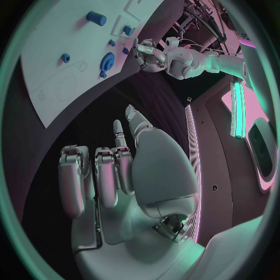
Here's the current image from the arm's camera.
The nearer to the camera, of point (74, 85) and point (92, 75), is point (74, 85).
The camera sees the blue gear located at (107, 61) at a depth of 8.0 inches.
Point (79, 86) is at a depth of 7.1 inches.
Looking through the camera, point (94, 70) is about 7.8 inches away.
Between point (202, 168) and point (95, 68), the one lying at greater depth is point (202, 168).
